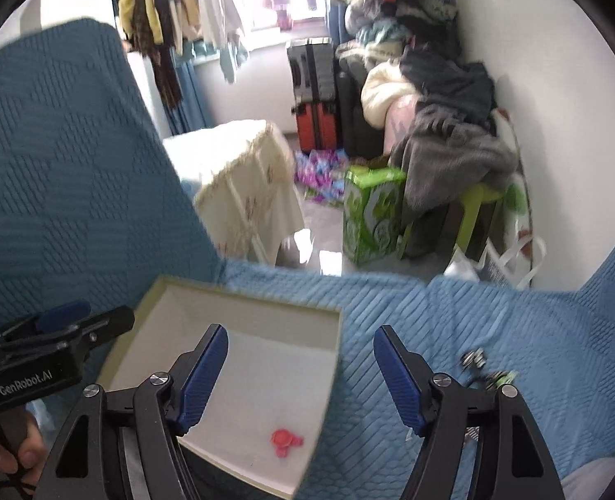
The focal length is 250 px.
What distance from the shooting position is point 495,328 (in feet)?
0.958

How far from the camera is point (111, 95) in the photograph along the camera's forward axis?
202mm

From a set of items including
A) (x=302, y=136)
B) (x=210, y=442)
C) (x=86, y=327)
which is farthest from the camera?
(x=302, y=136)

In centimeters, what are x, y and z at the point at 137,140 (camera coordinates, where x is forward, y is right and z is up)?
(25.8, -22.3, 15.0)

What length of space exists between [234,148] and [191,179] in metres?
0.246

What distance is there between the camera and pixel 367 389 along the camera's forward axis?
10.49 inches

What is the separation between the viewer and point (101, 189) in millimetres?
220

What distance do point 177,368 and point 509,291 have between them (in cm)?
48.0

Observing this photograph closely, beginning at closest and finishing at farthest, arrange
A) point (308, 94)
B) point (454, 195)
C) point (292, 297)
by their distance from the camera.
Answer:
1. point (292, 297)
2. point (454, 195)
3. point (308, 94)

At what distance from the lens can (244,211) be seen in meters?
0.579

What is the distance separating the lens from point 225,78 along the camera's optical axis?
1.318 m

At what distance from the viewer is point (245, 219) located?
1.939 ft

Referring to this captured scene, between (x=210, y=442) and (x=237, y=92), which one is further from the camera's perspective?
(x=237, y=92)

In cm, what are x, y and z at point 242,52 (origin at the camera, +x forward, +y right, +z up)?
(131.6, -42.8, 138.2)

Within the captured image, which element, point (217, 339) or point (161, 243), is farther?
point (161, 243)

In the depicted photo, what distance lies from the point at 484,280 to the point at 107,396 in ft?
2.476

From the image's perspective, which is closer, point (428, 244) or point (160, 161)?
point (160, 161)

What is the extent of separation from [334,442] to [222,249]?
0.423 meters

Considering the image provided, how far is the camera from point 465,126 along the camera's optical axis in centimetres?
54.3

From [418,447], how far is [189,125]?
2604 millimetres

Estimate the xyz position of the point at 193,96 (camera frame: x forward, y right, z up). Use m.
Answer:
(1.852, -1.031, 1.434)

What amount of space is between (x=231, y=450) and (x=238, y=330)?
0.170 m

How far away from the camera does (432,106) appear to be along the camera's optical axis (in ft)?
2.177
